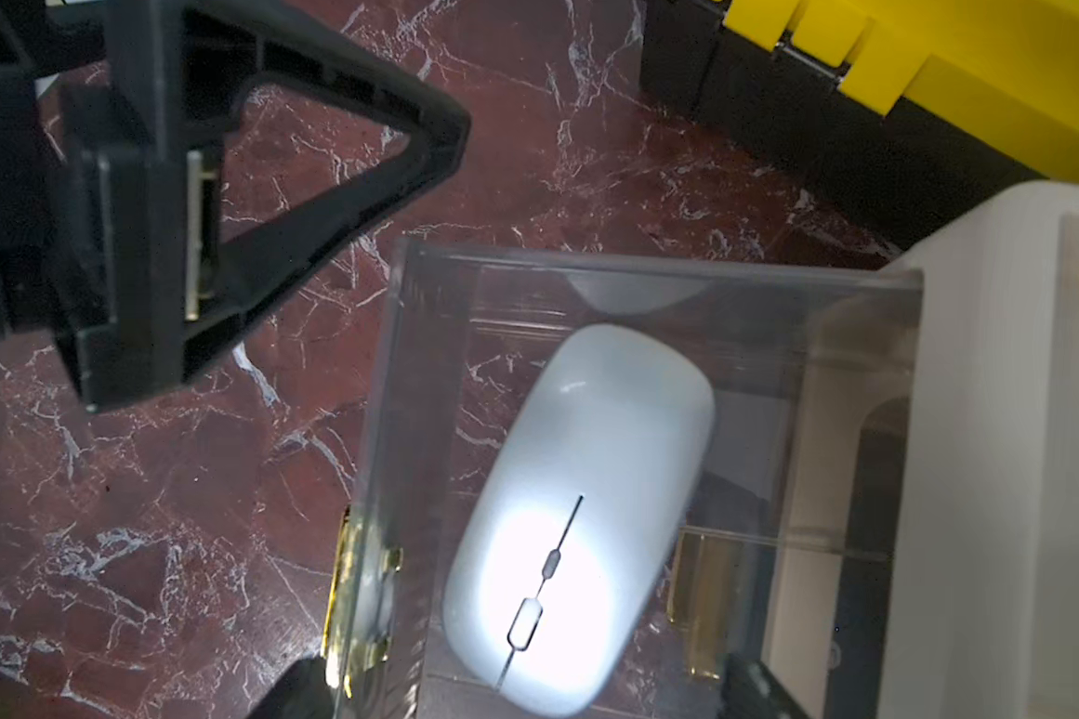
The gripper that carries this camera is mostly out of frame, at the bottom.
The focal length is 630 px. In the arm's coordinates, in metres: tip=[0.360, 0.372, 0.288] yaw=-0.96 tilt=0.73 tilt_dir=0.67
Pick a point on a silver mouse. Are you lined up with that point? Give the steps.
Silver mouse: at (584, 518)
Spot straight below the gripper: (540, 608)
Error right in the picture ≈ 0.012 m
Error up in the picture ≈ 0.023 m
Picture right, in the arm's axes = (cos(yaw), sin(yaw)) = (cos(-0.96), sin(-0.96)) = (0.574, -0.819)
Picture up, in the arm's axes = (-sin(yaw), cos(yaw)) = (0.819, 0.574)
Move = error right * picture right + error up * picture up = 0.012 * (0.574, -0.819) + 0.023 * (0.819, 0.574) = (0.026, 0.003) m
Target = tip + move = (0.360, 0.372) + (0.026, 0.003) = (0.386, 0.375) m
Distance to move = sqrt(0.026^2 + 0.003^2) = 0.026 m
Lined up (within 0.02 m)? 0.026 >= 0.02, so no
